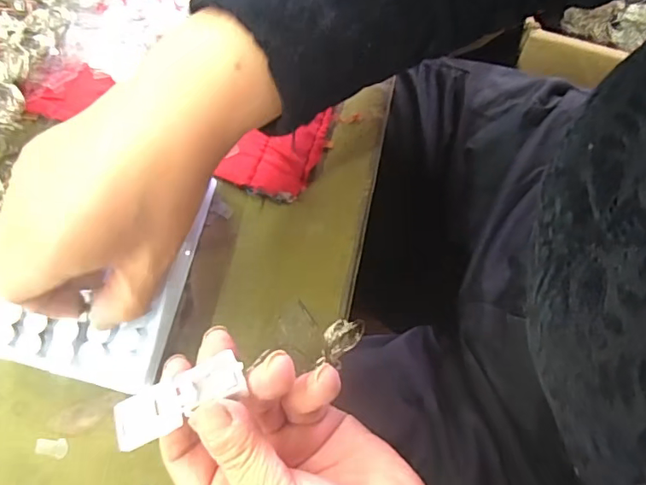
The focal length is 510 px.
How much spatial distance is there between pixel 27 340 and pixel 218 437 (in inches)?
5.12

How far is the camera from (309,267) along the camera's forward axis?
294 mm

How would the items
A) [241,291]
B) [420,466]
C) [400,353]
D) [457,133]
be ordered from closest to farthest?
1. [241,291]
2. [420,466]
3. [400,353]
4. [457,133]

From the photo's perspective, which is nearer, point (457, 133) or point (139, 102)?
point (139, 102)

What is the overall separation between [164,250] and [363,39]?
122mm

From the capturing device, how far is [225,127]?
201 mm

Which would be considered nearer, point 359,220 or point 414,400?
point 359,220

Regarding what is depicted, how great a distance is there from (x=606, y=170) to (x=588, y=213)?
1.7 centimetres

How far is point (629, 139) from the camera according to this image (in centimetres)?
19.4

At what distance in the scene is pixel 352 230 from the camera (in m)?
0.300

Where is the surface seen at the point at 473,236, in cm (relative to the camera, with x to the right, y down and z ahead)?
(12.9, -0.6, 45.3)

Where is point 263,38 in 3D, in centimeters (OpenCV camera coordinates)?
(-2.3, -7.9, 19.5)

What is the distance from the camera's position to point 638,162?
19.1cm

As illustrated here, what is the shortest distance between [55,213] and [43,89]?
7.27 inches

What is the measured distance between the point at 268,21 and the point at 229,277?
147 mm

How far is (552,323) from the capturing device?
0.206 metres

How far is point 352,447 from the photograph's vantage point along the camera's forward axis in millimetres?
225

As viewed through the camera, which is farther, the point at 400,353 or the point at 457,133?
the point at 457,133

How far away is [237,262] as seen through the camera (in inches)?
11.57

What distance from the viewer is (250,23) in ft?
0.637

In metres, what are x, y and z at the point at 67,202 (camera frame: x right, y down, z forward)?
(-0.097, -0.015, 0.187)

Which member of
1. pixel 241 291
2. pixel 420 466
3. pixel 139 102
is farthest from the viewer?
pixel 420 466

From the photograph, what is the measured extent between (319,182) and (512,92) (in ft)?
0.819
